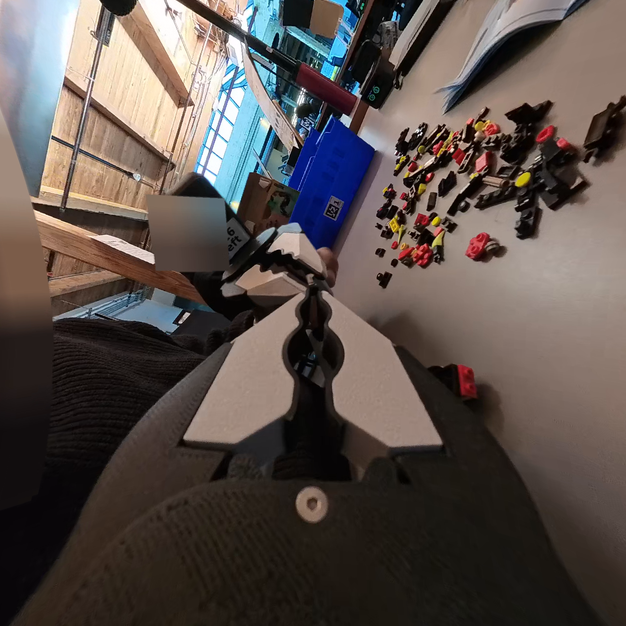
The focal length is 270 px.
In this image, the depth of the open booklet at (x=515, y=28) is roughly 200mm.
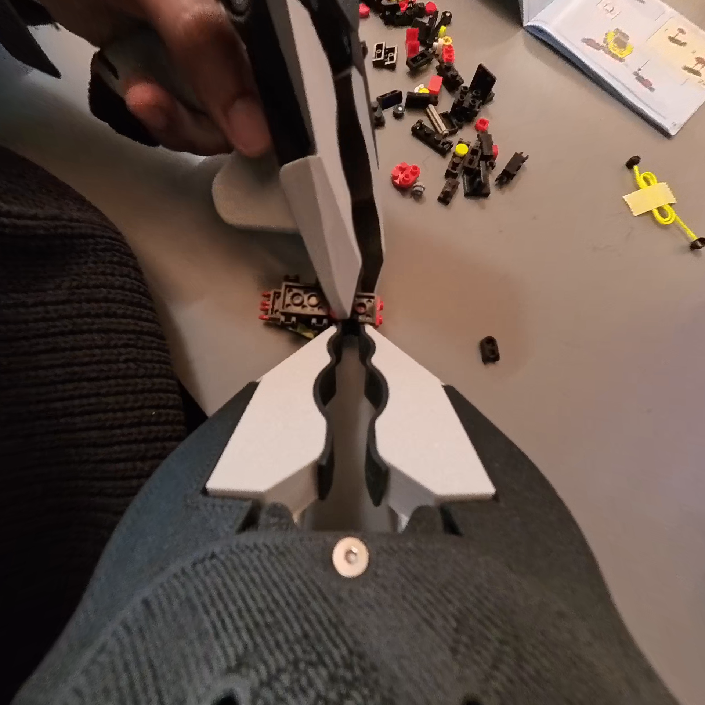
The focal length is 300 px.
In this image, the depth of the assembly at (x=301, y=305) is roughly 151mm.
